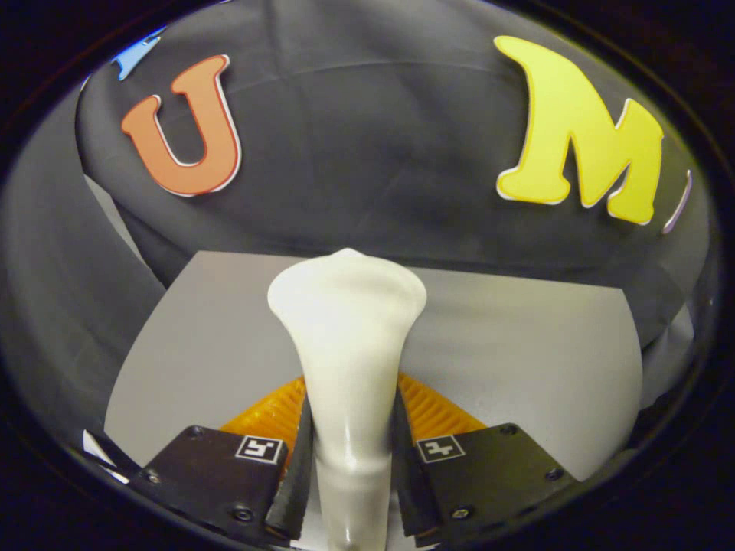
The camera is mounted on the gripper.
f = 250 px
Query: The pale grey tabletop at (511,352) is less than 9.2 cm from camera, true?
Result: no
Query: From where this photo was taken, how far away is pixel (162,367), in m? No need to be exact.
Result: roughly 0.17 m
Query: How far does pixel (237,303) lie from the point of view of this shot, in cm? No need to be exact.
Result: roughly 22 cm
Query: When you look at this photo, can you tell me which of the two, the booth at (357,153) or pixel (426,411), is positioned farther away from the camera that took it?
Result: the booth at (357,153)
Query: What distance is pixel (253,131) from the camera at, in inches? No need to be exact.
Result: roughly 11 in
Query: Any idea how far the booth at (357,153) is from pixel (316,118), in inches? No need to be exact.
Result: roughly 3 in
